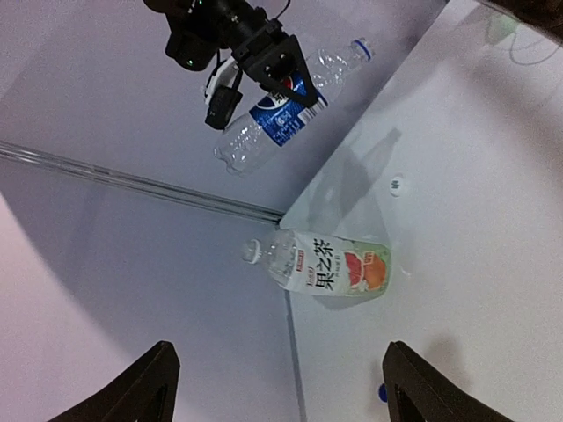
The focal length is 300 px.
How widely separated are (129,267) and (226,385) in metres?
0.324

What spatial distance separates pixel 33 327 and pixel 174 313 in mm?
301

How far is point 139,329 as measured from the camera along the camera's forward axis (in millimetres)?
517

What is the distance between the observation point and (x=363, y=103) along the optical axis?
0.626 m

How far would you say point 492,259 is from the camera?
0.284 meters

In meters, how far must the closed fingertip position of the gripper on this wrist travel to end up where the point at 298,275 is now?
0.268

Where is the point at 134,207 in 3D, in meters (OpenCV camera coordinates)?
(-0.365, 0.002, 0.693)

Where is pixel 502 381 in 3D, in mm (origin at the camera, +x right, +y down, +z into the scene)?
(244, 191, 223)

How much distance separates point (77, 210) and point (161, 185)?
0.231m

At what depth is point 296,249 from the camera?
0.363 m

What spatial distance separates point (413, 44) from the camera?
0.514 metres

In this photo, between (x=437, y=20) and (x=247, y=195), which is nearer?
(x=437, y=20)

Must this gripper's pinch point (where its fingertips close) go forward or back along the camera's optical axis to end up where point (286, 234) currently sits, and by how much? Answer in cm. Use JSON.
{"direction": "forward", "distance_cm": 28.2}

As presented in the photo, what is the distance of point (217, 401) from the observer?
1.619 feet

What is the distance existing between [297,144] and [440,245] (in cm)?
43.2

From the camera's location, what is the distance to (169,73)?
0.522 meters

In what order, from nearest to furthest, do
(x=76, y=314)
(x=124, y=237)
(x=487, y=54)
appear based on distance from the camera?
(x=487, y=54)
(x=76, y=314)
(x=124, y=237)

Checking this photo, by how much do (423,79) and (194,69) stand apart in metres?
0.371

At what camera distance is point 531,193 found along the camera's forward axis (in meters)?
0.252

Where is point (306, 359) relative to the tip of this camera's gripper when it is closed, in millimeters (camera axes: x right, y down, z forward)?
(56, 263, 467)

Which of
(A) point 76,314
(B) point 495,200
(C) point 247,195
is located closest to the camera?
(B) point 495,200

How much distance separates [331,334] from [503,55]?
542 mm

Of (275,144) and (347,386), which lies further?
(347,386)

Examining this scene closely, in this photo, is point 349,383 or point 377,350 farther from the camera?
point 349,383

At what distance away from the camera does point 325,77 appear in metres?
0.310

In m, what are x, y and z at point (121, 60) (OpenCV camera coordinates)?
(-0.308, -0.286, 0.481)

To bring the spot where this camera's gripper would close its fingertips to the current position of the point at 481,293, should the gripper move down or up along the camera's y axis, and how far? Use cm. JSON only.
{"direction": "down", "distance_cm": 4.9}
